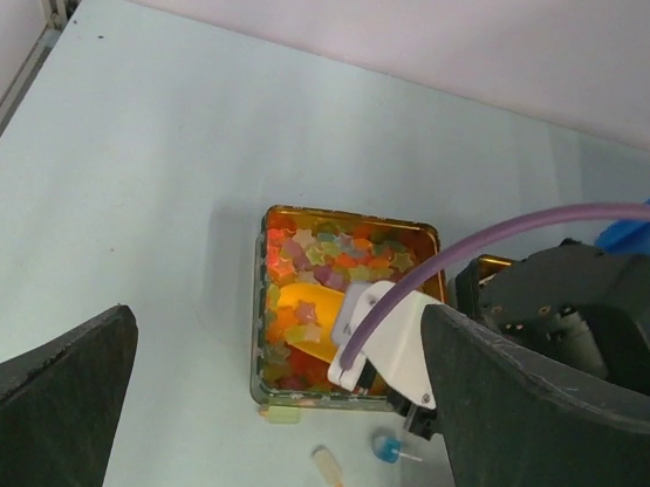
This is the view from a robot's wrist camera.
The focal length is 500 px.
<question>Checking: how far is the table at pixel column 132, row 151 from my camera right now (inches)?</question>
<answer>20.1 inches from the camera.</answer>
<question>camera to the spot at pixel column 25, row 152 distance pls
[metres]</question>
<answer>Somewhere near 0.475 metres.</answer>
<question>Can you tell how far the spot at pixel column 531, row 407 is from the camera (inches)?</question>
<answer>Its depth is about 3.4 inches.</answer>
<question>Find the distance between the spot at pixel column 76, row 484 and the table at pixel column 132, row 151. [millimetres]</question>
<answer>Approximately 458 millimetres.</answer>
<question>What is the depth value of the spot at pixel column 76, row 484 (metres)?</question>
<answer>I'd say 0.102 metres.</answer>
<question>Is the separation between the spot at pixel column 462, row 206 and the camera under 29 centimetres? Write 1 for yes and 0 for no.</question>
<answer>0</answer>
